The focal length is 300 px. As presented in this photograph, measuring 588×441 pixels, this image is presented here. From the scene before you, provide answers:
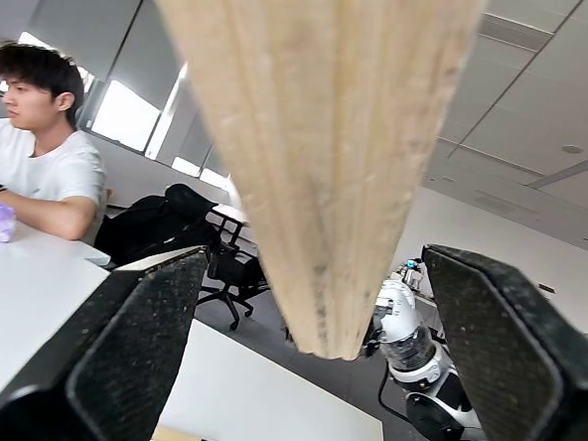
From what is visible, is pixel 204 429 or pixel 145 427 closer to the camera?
pixel 145 427

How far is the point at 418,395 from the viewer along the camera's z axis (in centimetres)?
34.6

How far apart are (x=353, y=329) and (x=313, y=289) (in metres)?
0.036

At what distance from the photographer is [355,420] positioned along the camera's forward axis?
1.766 ft

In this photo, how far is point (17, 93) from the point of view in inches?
32.84

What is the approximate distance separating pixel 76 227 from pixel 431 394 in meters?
0.896

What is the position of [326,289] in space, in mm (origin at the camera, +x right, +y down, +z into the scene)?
(11, 24, 100)

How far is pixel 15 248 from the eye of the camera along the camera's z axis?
0.633 m

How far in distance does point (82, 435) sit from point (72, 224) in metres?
0.936

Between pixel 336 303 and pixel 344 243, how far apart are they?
0.035 metres

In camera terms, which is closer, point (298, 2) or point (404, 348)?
point (298, 2)

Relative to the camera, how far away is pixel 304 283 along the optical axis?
99 millimetres

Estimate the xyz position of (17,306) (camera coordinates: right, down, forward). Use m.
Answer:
(-0.419, 0.131, 0.468)

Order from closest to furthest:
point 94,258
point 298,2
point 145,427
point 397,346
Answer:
point 298,2 < point 145,427 < point 397,346 < point 94,258

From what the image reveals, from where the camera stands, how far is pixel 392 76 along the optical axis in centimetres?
5.0

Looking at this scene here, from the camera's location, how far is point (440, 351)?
35.7 centimetres

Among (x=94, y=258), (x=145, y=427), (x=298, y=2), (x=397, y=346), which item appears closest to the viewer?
(x=298, y=2)

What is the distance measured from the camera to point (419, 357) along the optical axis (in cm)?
33.8

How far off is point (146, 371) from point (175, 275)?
0.076 ft

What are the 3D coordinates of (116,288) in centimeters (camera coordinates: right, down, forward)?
(-3.7, 1.4, 6.4)

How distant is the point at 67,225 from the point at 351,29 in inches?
38.07

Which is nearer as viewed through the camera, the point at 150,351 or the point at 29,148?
the point at 150,351

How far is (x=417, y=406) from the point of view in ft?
1.130
